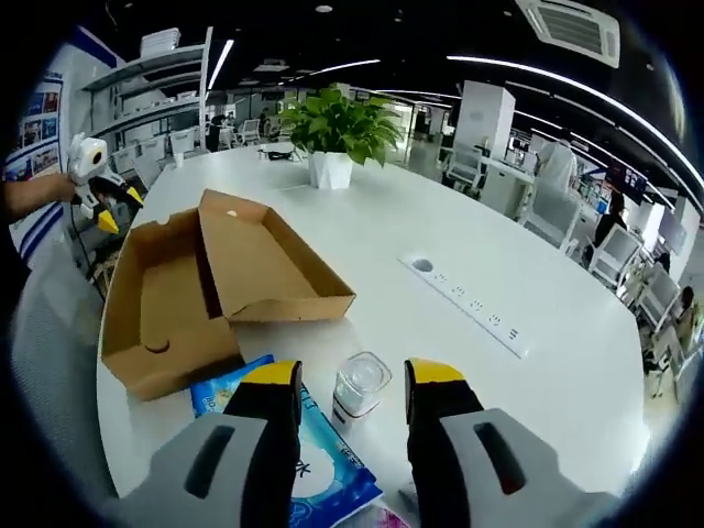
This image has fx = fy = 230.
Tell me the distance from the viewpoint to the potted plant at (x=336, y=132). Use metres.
0.590 m or so.
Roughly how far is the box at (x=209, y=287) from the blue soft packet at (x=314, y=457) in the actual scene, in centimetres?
roughly 29.4 cm
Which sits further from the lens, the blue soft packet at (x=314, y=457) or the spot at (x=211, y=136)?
The spot at (x=211, y=136).
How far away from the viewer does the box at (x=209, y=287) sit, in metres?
It's about 0.320 m away.
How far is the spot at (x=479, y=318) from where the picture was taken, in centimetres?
I'd say 32.8 cm.
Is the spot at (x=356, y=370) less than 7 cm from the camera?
Nope
